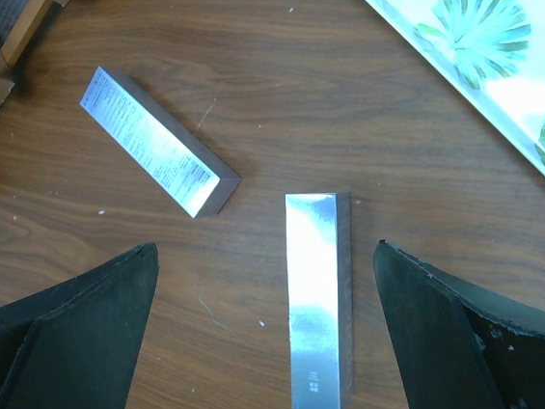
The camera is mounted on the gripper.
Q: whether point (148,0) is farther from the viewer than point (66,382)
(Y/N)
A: Y
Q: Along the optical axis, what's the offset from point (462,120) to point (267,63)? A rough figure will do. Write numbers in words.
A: fifty-five millimetres
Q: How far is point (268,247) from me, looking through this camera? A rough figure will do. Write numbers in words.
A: three hundred thirty-four millimetres
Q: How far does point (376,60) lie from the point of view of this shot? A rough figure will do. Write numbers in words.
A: two hundred eighty-seven millimetres
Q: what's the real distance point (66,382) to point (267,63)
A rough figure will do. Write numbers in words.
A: two hundred ninety-one millimetres
